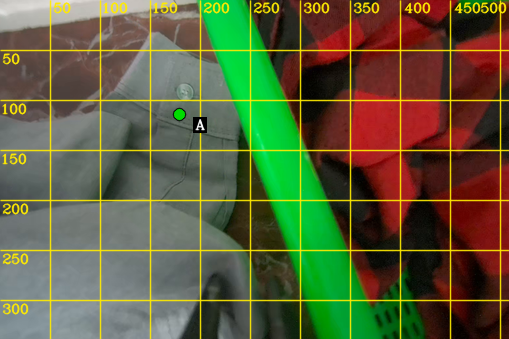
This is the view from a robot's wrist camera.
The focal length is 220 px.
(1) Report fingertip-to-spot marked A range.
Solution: 11.2 cm
